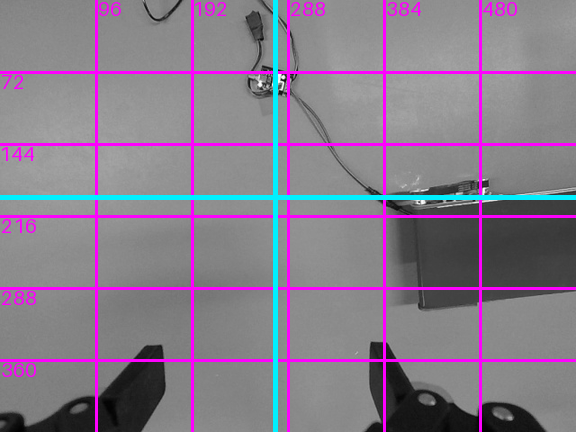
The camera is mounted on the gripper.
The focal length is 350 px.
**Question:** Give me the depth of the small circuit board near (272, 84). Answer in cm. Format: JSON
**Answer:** {"result_cm": 52}

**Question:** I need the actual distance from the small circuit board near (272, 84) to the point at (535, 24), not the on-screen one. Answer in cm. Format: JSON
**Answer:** {"result_cm": 39}

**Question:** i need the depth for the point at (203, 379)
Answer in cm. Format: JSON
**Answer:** {"result_cm": 62}

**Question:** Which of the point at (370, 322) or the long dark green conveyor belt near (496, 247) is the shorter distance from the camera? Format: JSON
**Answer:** {"result": "long dark green conveyor belt near (496, 247)"}

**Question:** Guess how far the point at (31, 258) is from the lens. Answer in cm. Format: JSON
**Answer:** {"result_cm": 59}

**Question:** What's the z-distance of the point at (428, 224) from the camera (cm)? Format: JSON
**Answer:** {"result_cm": 49}

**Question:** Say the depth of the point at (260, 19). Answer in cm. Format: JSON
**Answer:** {"result_cm": 50}

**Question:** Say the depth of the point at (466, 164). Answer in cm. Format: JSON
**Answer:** {"result_cm": 54}

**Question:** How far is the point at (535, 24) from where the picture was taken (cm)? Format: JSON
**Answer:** {"result_cm": 50}

